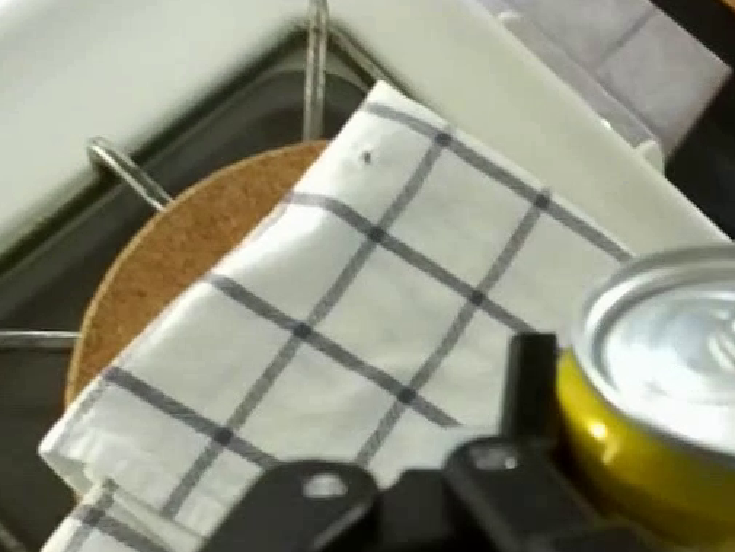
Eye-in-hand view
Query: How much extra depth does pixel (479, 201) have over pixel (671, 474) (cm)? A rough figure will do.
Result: 23cm
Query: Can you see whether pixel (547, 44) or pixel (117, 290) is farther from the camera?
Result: Pixel (547, 44)
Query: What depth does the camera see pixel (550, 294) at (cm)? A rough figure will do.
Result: 34cm
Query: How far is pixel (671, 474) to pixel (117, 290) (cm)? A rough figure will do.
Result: 26cm
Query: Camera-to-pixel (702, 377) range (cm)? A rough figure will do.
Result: 13cm
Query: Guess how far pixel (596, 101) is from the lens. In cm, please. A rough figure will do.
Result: 149cm
